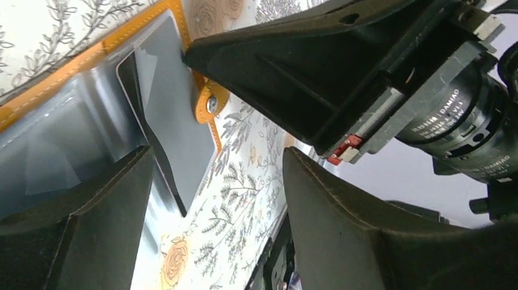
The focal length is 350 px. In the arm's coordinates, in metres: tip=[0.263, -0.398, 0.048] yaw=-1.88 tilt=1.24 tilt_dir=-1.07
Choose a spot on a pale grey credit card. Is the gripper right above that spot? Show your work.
Pale grey credit card: pixel (174, 104)
Where the gripper would land: (160, 144)
Gap right in the picture ~ 0.013 m
Gap up in the picture ~ 0.017 m
Picture right, in the arm's axes = (cos(yaw), sin(yaw)) = (cos(-1.88), sin(-1.88)) = (-0.304, -0.953)
Picture up, in the arm's axes = (-sin(yaw), cos(yaw)) = (0.953, -0.304)
Move = gap right * picture right + gap up * picture up = 0.013 * (-0.304, -0.953) + 0.017 * (0.953, -0.304) = (0.012, -0.018) m
Target = tip + move = (0.263, -0.398) + (0.012, -0.018) = (0.275, -0.416) m
Distance to move = sqrt(0.012**2 + (-0.018)**2) = 0.022 m
Lined up (within 0.02 m)? 0.022 >= 0.02, so no
